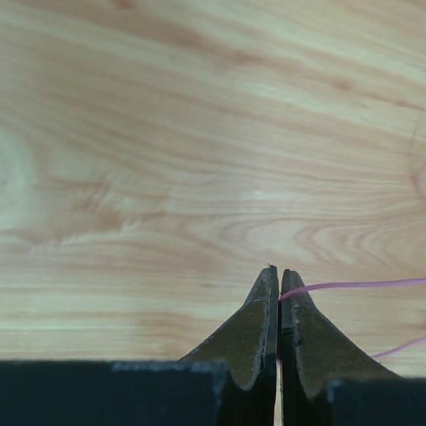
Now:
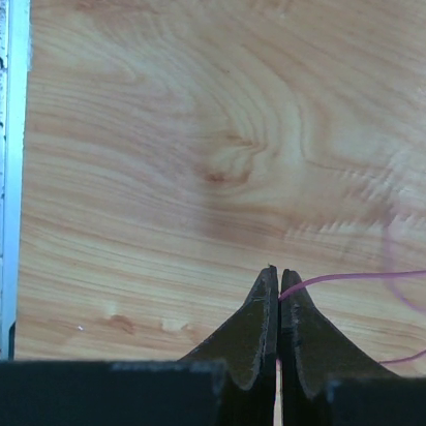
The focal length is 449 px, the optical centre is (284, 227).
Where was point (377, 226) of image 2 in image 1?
[111, 233]
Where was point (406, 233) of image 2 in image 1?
[137, 234]
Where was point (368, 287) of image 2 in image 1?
[118, 286]
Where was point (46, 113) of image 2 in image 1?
out of view
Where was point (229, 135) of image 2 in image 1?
out of view
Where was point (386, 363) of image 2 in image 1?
[154, 352]
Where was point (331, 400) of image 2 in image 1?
on the gripper
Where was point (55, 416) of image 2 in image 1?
on the gripper
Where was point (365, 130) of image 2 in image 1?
[78, 156]
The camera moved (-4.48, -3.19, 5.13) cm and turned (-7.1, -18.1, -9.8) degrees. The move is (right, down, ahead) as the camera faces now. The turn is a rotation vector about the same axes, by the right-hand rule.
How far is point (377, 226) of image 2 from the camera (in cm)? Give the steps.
In image 1: (111, 233)
Lens distortion: small
With the camera's turn undone = (111, 233) rotated by (7.1, 18.1, 9.8) degrees = (265, 162)
Shift in x = 265 - 377 = -112 px
Pixels from centre = 265 - 284 = -19 px
Depth = (focal length × move right - pixels from centre × move ahead) / shift = (449 × (-4.48) - (-19) × 5.13) / (-112) = (-2011.52 - (-97.47)) / (-112) = -1914.05 / (-112) = 17.1 cm
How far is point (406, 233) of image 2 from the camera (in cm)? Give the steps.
In image 1: (137, 234)
Lens distortion: small
With the camera's turn undone = (137, 234) rotated by (7.1, 18.1, 9.8) degrees = (288, 167)
Shift in x = 288 - 406 = -118 px
Pixels from centre = 288 - 284 = 4 px
Depth = (focal length × move right - pixels from centre × move ahead) / shift = (449 × (-4.48) - 4 × 5.13) / (-118) = (-2011.52 - 20.52) / (-118) = -2032.04 / (-118) = 17.2 cm
